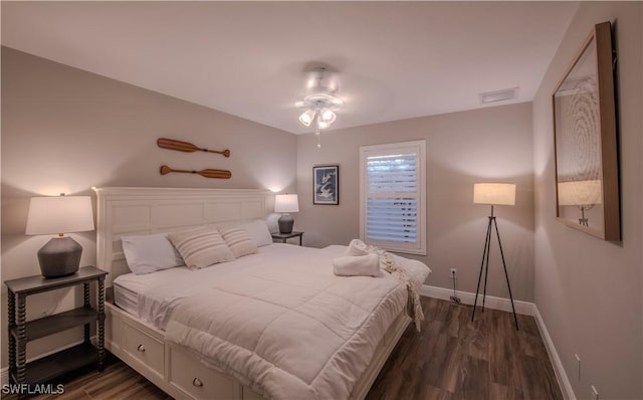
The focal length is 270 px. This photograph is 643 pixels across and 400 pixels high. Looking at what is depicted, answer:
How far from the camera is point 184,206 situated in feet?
10.2

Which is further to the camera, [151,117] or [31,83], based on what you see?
[151,117]

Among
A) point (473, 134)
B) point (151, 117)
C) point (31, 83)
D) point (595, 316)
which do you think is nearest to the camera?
point (595, 316)

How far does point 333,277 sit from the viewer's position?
2.16 metres

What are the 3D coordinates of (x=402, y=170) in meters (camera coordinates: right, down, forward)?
(1.17, -0.43, 3.89)

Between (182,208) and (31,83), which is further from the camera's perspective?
(182,208)

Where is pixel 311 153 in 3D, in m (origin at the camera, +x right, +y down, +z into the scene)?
(-0.17, -0.83, 4.76)

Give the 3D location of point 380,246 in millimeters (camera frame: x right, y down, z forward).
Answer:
(895, 711, 4082)

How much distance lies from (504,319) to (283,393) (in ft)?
9.70

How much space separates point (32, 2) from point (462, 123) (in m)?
4.00

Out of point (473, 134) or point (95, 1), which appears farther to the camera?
point (473, 134)

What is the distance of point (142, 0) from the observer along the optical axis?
5.08ft

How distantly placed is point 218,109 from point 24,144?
1874 mm

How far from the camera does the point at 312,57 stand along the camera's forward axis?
216cm

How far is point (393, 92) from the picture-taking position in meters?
2.90

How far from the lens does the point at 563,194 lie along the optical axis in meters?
1.80

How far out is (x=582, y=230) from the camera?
4.70 feet

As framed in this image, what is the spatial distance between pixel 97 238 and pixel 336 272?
2160mm

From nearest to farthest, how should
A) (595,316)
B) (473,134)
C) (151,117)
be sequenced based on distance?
(595,316), (151,117), (473,134)

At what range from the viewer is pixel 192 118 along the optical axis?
3.26 meters

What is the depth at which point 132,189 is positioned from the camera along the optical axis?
2621 mm

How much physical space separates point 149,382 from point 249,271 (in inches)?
42.8

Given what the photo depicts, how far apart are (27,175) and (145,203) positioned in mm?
845
